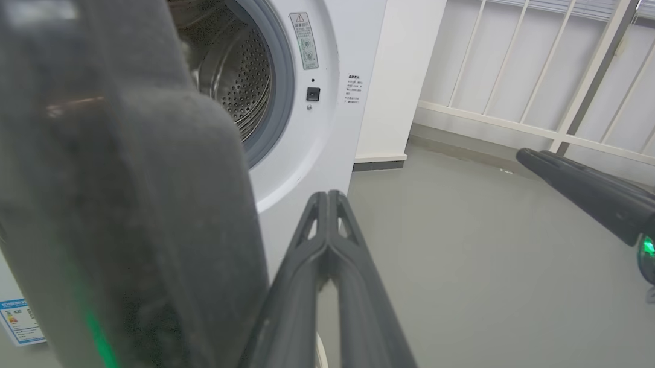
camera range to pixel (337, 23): 44 centimetres
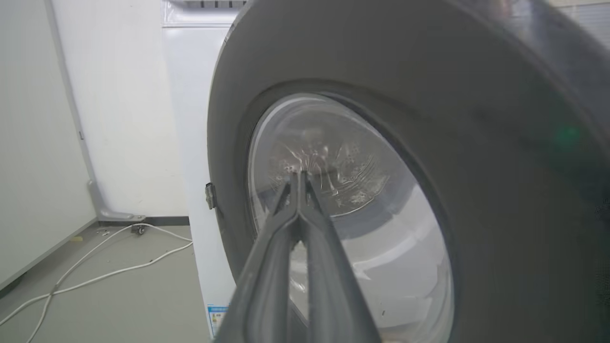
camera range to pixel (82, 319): 67 centimetres
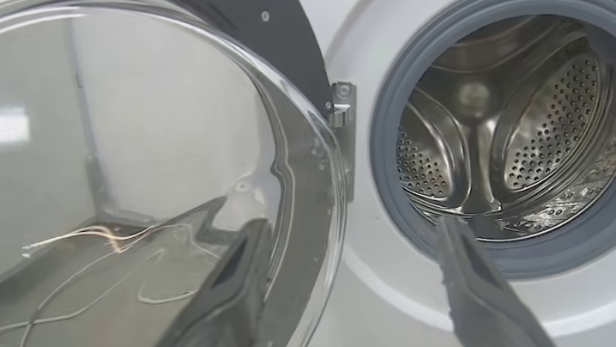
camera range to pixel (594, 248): 47 centimetres
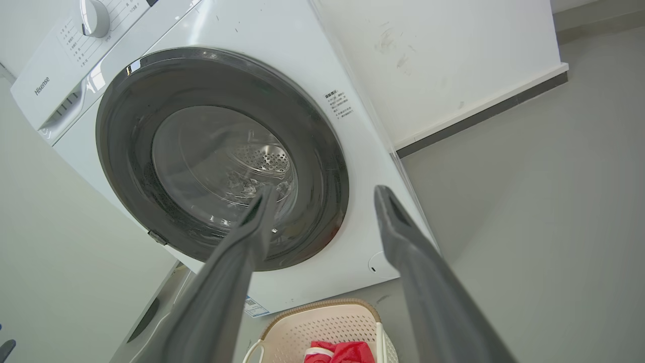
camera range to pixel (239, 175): 56 centimetres
